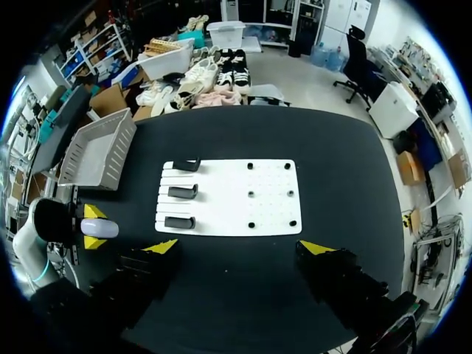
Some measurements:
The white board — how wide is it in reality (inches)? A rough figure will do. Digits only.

6

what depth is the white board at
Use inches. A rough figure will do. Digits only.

12

